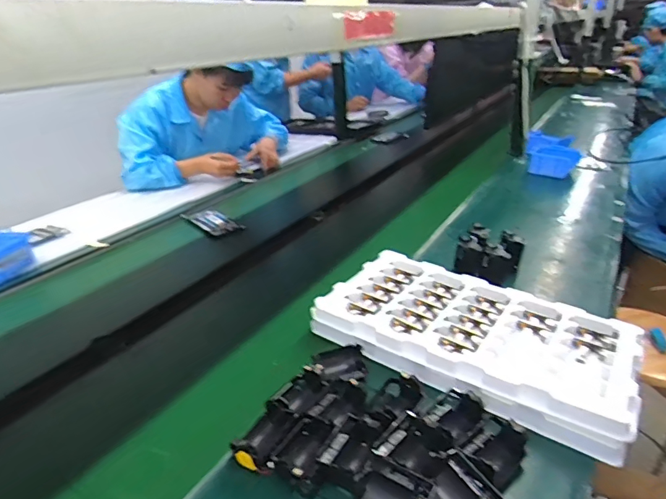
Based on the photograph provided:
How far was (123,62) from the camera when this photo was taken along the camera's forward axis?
0.34 meters

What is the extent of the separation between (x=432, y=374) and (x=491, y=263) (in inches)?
12.37

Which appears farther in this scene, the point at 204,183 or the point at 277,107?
the point at 277,107

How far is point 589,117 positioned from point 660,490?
5.222 feet

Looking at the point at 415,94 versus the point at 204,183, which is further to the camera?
the point at 415,94

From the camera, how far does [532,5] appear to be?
1398 millimetres

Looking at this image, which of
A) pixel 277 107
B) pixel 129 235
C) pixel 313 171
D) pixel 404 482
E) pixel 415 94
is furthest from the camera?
pixel 415 94

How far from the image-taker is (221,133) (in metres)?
1.64

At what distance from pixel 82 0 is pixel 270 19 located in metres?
0.20

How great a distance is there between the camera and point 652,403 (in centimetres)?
137.9

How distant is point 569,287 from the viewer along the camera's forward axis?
82.6 cm

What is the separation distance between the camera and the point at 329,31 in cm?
53.4

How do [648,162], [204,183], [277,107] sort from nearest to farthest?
[648,162] → [204,183] → [277,107]

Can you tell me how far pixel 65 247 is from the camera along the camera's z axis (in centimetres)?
105.5

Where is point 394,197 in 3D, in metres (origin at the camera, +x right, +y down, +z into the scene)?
(0.274, -0.231, 2.059)

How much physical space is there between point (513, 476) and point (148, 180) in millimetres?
1290

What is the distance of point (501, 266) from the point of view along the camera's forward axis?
84.4 centimetres

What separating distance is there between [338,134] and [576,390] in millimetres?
1536

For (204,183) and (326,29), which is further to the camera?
(204,183)

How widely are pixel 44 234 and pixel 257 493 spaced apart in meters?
0.93

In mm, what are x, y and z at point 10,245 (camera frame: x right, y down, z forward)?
(-640, -8, 932)

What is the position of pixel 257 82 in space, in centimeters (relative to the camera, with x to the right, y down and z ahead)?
(-32.8, -72.9, 202.2)

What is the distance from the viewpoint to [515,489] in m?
0.49
